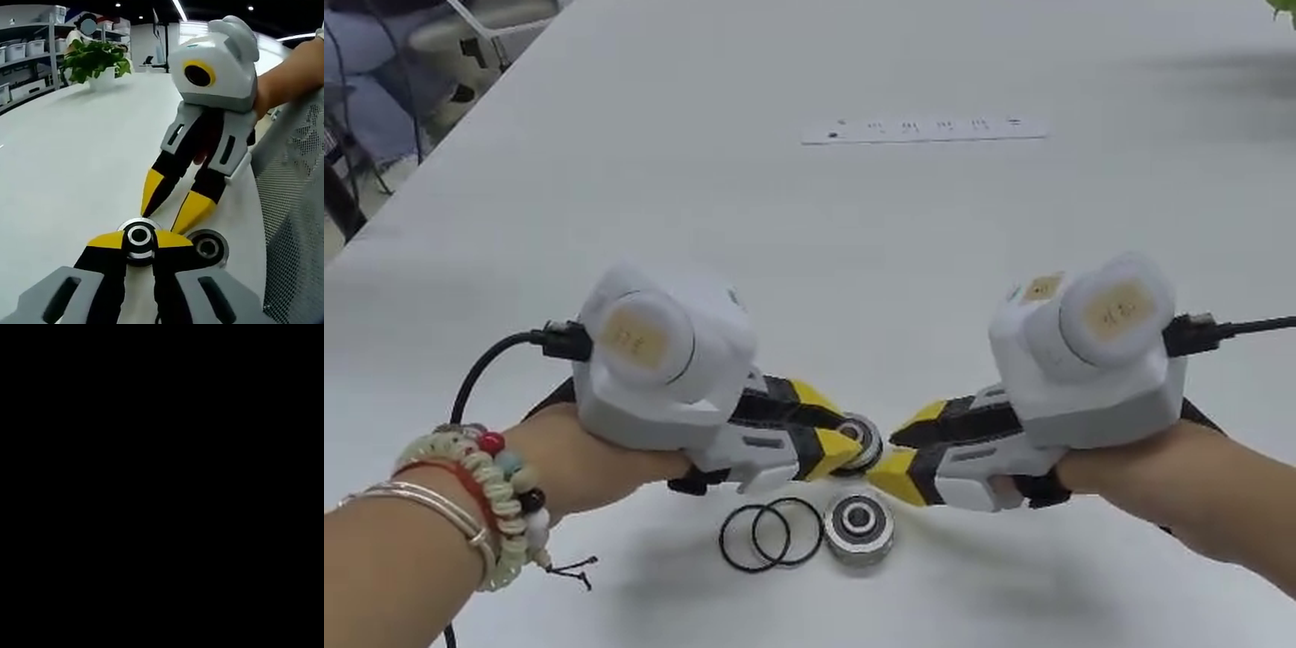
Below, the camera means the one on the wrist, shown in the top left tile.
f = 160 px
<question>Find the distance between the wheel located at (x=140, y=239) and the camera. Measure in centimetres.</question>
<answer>12.0</answer>
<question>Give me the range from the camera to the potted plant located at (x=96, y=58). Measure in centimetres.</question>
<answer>58.8</answer>
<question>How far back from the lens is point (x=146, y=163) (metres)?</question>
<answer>0.237</answer>
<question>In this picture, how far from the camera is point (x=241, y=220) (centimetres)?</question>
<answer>15.8</answer>
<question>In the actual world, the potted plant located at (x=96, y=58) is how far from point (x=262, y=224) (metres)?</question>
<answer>0.831</answer>
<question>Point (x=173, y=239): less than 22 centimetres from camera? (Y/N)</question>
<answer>Y</answer>
